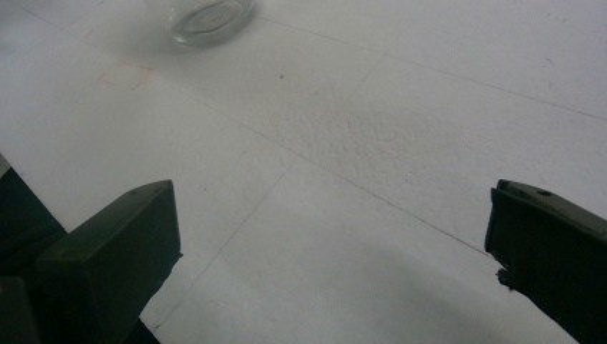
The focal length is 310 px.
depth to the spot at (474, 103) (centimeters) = 17
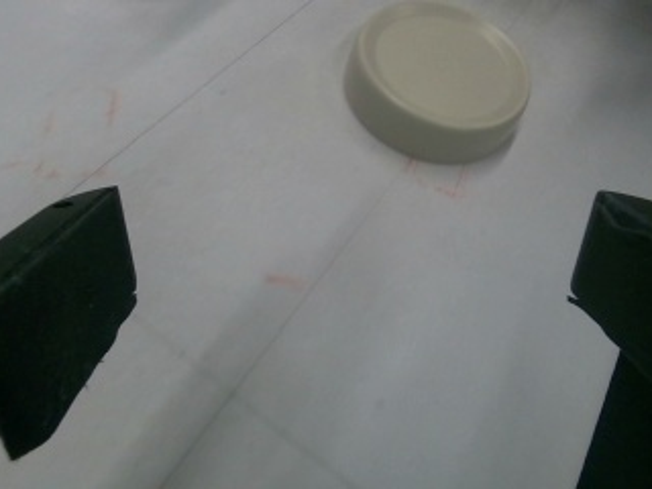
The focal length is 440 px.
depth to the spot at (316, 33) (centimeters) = 22
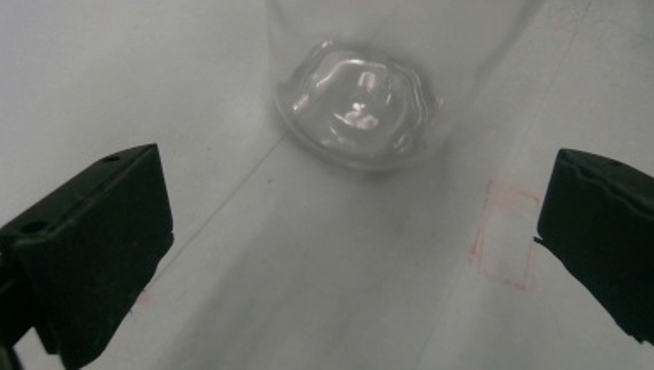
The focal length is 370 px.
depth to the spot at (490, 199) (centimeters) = 16
